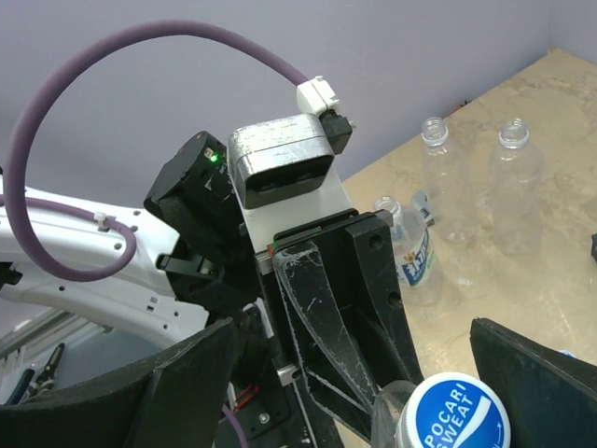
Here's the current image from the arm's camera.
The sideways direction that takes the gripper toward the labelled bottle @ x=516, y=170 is right.
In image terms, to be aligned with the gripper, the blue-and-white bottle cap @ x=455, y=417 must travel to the left.
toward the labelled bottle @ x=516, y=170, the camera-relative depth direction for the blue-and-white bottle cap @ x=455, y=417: farther
